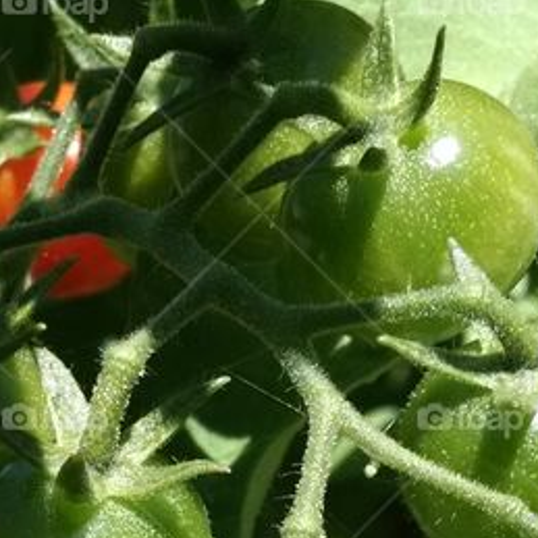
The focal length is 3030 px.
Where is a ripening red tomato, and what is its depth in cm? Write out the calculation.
Location: (67, 254)
Edge pixels: (19, 88), (86, 296)
Apparent size = √((86 − 19)² + (296 − 88)²) = 219 px
Physical size ≈ 2.4 cm
Distance from the camera = focal length × physical size / apparent size = 3030 × 2.4 / 219 = 33.2 cm
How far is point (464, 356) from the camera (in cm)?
27.3
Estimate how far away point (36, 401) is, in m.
0.270
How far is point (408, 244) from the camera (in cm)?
26.5
